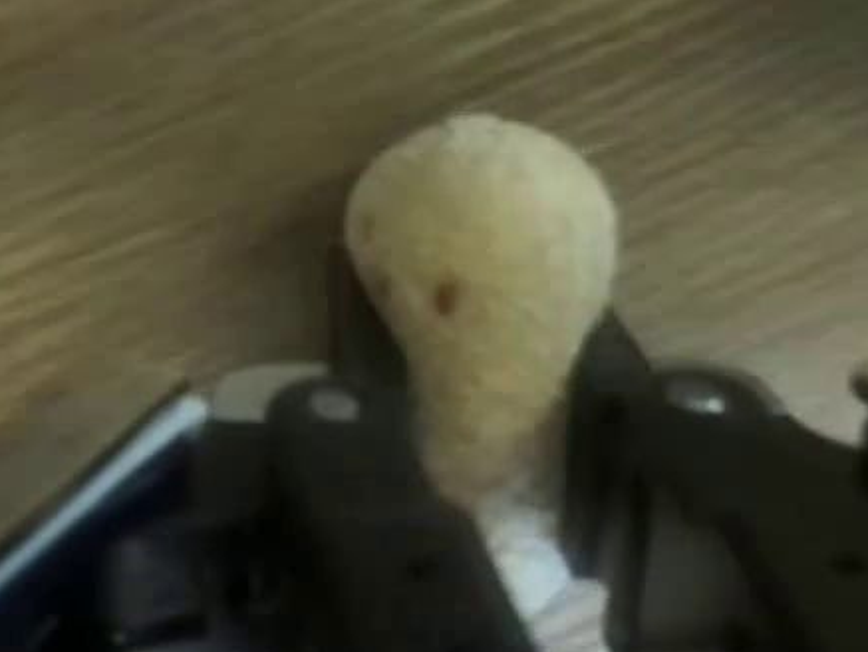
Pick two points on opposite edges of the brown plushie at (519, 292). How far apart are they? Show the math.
Real size ~ 2.5 cm
Opposite edges: (394, 340), (618, 256)
Size in the image = sqrt((618 - 394)**2 + (340 - 256)**2) = 239 px
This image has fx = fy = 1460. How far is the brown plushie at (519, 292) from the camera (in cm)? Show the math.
Depth = focal length * real size / size in the image = 1460 * 2.5 / 239 = 15.3 cm
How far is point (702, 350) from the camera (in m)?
0.19
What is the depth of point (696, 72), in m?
0.18
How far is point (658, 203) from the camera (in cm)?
18.2
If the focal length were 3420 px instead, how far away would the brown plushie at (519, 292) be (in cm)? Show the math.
Depth = focal length * real size / size in the image = 3420 * 2.5 / 239 = 35.8 cm
